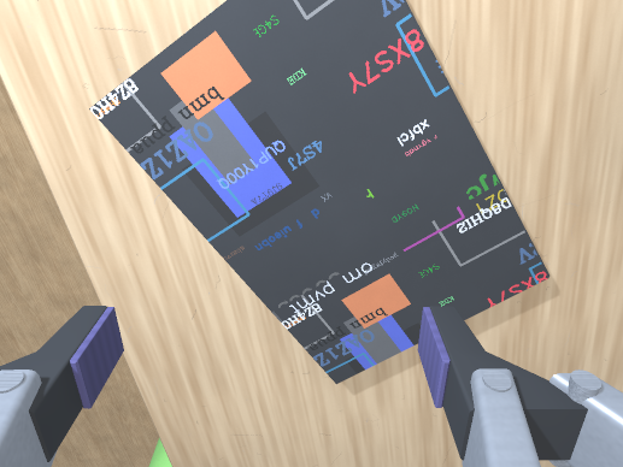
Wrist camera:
the spot at (250, 385) farther than the book at (328, 155) by - 9.6 cm
depth reading for the spot at (534, 43) - 20.4 cm
distance camera to the spot at (23, 205) - 105.9 cm
the spot at (153, 256) to the spot at (245, 170) depth separation - 4.5 cm
